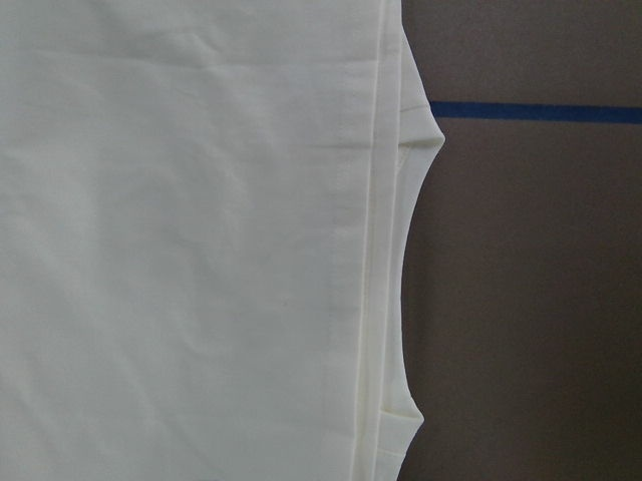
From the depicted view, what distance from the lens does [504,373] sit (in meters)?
0.269

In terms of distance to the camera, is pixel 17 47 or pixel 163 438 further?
pixel 17 47

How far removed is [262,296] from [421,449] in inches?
5.04

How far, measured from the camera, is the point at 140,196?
0.918 feet

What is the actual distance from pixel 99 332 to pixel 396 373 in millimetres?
177

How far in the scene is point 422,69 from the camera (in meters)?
0.283

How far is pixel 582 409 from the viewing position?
266mm

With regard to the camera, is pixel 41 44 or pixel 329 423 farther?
pixel 41 44

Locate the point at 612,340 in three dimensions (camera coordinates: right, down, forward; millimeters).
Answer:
(168, 59, 268)

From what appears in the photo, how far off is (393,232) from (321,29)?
0.133 metres

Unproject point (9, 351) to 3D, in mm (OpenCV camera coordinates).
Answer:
(-190, 68, 281)

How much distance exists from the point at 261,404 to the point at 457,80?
226 millimetres

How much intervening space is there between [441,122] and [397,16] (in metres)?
0.070

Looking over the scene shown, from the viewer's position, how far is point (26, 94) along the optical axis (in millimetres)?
290

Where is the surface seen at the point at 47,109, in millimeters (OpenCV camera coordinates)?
(-171, -81, 288)

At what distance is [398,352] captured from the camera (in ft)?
0.888

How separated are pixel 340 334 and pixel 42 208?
19.6 centimetres

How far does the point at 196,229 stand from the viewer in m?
0.277

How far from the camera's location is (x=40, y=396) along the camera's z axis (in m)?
0.276

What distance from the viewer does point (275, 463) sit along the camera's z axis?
267mm
